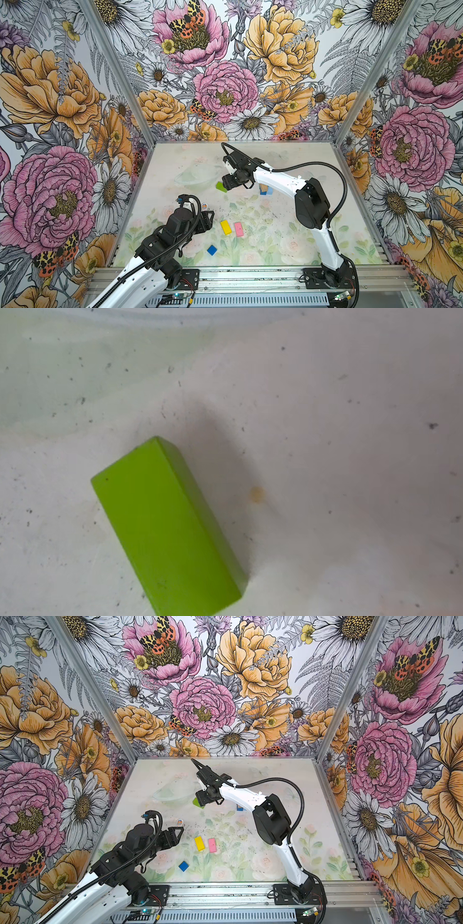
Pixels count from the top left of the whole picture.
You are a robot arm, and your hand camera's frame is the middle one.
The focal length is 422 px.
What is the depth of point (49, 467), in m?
0.187
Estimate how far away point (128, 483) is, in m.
0.149
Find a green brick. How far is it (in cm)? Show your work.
Location: (168, 536)
Opposite edges: (125, 455), (212, 615)
Size in pixels = √((212 − 125)² + (615 − 455)²) = 182 px
Real size ≈ 6.0 cm
Distance from the camera = focal length × real size ÷ size in pixels = 422 × 6.0 ÷ 182 = 13.9 cm
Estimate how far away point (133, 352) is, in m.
0.181
